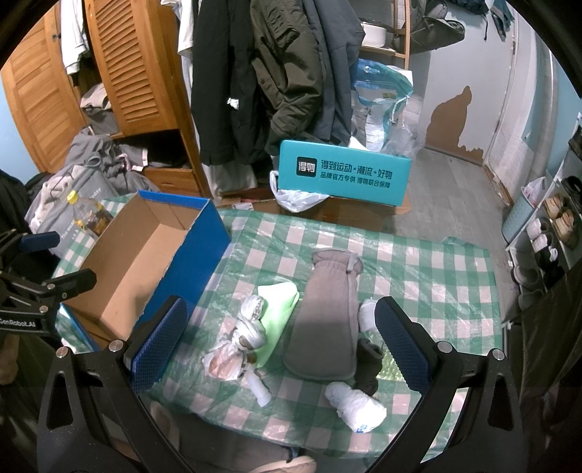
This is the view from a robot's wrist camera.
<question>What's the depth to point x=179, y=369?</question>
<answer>Around 0.282 m.</answer>
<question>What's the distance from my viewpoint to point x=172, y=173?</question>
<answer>Depth: 0.924 m.</answer>
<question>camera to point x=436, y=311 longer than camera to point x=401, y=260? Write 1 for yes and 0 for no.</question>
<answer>0</answer>
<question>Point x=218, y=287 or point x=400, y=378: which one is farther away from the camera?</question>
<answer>Point x=218, y=287 is more distant.</answer>
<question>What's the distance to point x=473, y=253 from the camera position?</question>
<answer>I'd say 0.354 m.</answer>
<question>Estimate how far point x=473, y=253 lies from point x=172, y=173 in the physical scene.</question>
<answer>1.132 m or so.</answer>
